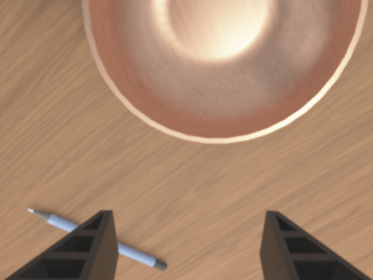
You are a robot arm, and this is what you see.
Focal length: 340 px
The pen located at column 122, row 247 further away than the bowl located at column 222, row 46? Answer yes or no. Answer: Yes
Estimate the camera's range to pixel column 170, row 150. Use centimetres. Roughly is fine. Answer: 25 centimetres or so.
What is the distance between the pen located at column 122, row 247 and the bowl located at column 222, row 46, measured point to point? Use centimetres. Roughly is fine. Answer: ~18 centimetres
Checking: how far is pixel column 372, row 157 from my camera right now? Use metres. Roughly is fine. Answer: Pixel column 372, row 157 sits about 0.26 metres away.
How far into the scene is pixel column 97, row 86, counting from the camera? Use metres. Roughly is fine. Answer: 0.22 metres from the camera.
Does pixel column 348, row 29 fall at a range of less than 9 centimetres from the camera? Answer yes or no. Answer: No
